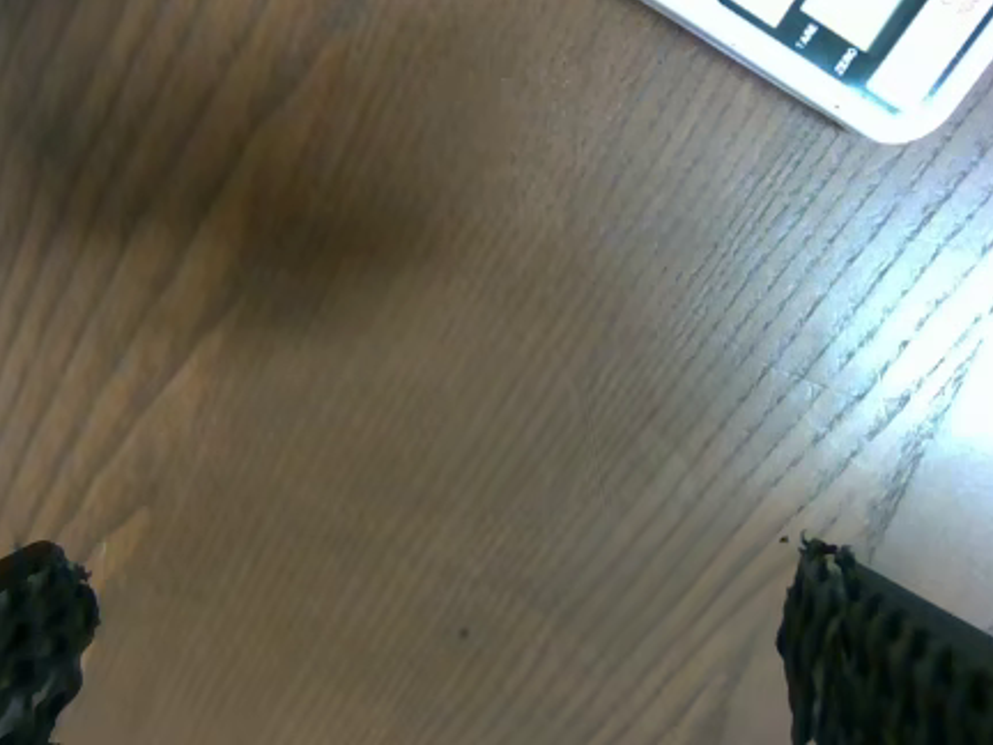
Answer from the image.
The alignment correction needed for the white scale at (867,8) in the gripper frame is 3.7 in right and 2.5 in up.
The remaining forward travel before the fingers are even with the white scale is 4.1 in.
